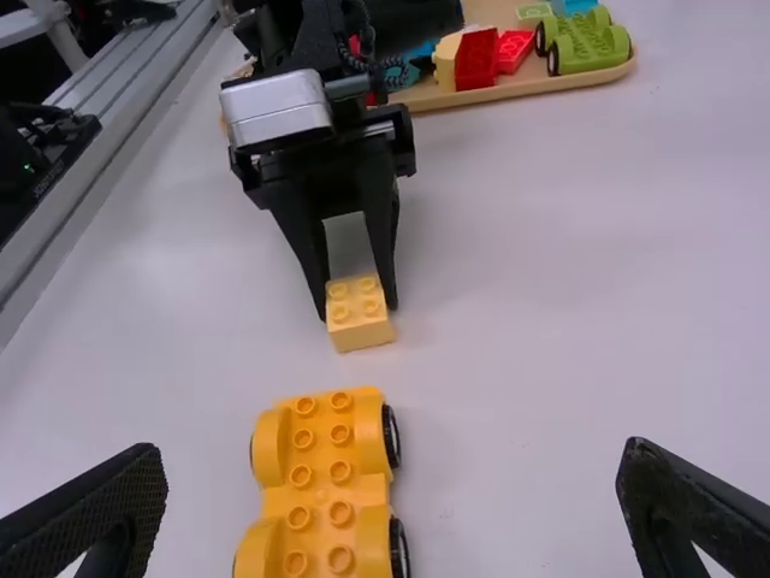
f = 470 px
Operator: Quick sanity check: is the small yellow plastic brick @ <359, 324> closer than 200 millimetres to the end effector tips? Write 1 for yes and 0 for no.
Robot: 1
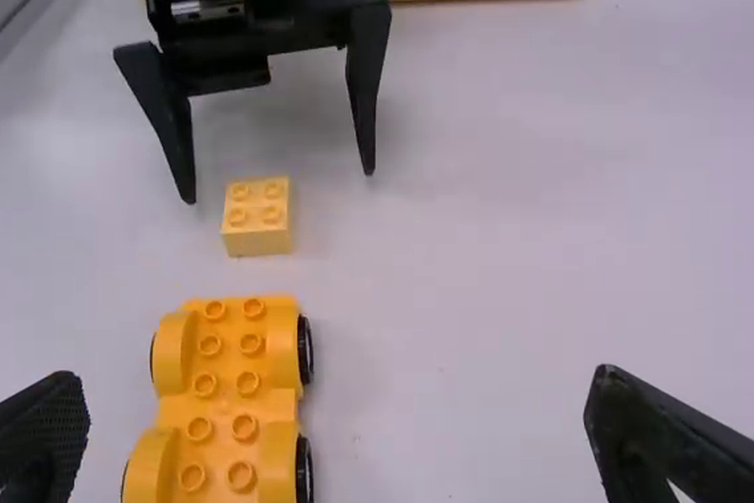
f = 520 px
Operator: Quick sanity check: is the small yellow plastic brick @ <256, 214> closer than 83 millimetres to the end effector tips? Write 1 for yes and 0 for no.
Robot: 0
